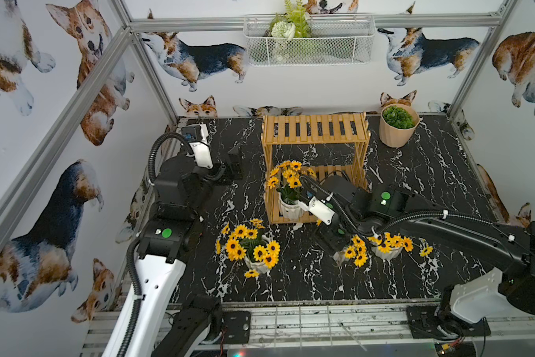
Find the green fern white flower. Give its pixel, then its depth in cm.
(293, 23), 83.4 cm
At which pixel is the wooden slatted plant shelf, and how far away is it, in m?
(340, 128), 0.822 m
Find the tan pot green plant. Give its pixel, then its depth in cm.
(398, 122), 106.4 cm
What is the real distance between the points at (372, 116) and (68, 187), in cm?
104.3
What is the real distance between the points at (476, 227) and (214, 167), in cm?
48.2
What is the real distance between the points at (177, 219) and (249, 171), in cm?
55.2
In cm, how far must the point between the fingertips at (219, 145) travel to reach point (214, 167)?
10.6
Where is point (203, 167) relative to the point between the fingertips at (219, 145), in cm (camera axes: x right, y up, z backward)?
-0.5, -4.2, 9.8
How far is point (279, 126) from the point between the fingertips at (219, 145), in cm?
19.0
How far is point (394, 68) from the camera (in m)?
1.116
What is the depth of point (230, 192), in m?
1.014
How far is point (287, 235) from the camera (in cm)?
91.8
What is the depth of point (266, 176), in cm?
86.0
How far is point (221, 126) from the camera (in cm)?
121.3
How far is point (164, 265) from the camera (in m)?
0.454
